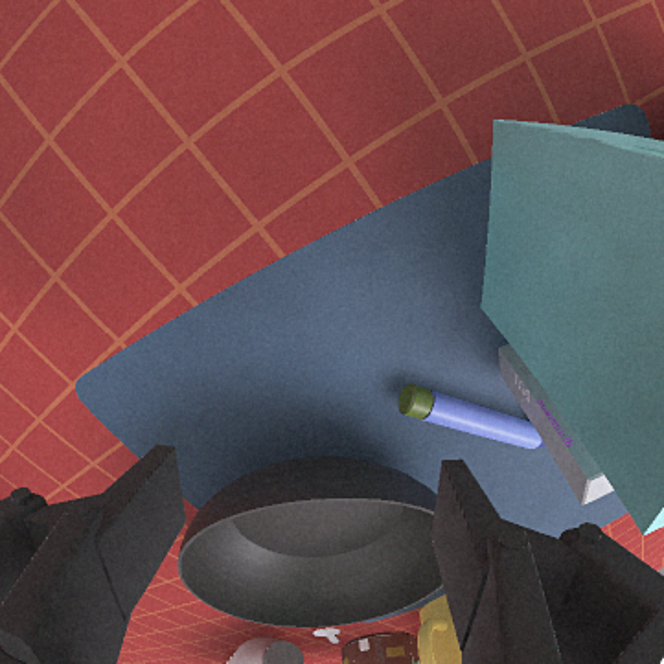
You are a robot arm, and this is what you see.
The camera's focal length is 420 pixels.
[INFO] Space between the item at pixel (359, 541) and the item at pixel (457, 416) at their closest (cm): 2.2 cm
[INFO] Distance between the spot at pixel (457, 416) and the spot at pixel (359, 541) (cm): 10.0 cm
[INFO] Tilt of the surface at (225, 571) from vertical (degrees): 29°
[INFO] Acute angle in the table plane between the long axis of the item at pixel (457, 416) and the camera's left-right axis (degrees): 25°
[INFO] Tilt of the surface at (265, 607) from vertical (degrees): 11°
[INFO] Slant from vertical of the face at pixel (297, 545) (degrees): 90°
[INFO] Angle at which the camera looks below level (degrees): 59°
